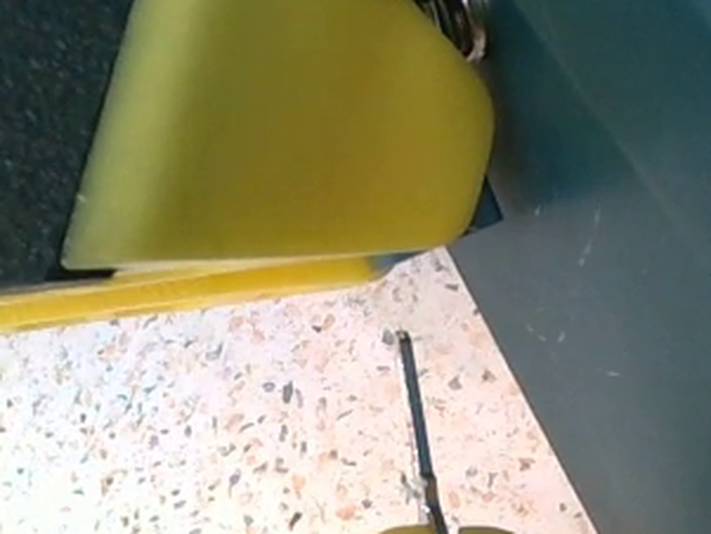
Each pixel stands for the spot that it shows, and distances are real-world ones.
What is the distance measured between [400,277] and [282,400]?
38 millimetres

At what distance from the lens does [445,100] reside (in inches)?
3.20

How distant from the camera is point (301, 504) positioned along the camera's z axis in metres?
0.194

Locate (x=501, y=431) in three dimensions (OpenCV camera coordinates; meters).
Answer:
(0.028, 0.031, 0.177)

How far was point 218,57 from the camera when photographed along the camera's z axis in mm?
63

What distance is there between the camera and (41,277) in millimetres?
59

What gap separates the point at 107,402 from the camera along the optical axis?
240 millimetres

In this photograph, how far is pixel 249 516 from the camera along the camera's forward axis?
19.9cm

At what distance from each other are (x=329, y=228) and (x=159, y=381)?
0.170 meters

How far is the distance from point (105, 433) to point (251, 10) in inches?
7.40

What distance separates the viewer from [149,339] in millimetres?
244

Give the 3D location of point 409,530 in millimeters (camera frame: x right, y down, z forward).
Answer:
(5, 26, 91)

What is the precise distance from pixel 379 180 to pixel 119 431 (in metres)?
0.173

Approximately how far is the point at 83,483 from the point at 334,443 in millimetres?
71

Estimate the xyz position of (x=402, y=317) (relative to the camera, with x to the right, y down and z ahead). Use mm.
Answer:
(11, 11, 203)

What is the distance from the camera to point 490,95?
0.306ft

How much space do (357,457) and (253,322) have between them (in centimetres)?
5.0

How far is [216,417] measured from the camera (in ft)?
0.716
